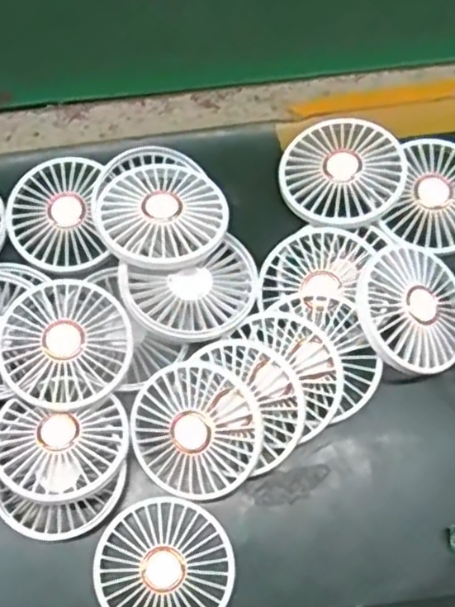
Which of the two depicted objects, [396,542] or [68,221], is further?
[68,221]

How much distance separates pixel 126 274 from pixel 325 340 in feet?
0.449

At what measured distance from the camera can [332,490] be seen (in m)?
0.431

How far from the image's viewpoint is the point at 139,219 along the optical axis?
44.2 centimetres

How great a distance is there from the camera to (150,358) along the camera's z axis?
17.76 inches

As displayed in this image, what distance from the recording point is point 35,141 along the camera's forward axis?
50.5 cm

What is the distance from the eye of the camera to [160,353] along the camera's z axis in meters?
0.454

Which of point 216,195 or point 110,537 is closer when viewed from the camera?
point 110,537

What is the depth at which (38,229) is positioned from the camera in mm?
474

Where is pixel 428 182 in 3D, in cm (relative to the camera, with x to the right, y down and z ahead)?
(14.1, -8.4, 47.6)

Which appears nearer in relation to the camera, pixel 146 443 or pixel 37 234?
pixel 146 443

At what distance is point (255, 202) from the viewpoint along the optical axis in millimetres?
478

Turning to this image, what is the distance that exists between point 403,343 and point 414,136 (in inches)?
6.43

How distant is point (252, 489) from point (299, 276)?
5.88 inches

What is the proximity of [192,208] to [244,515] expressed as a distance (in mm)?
208

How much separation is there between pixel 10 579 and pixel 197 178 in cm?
29.6

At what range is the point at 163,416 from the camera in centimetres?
43.1

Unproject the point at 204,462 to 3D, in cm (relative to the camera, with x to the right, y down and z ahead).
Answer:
(-1.5, 10.3, 41.7)

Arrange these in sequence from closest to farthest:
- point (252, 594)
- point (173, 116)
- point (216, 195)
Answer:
point (252, 594), point (216, 195), point (173, 116)

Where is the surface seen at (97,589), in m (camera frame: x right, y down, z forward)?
(-0.082, 0.180, 0.399)

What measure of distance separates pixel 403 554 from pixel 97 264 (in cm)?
28.5

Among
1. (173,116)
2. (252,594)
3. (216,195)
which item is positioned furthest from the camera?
(173,116)

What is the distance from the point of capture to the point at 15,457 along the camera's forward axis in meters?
0.409
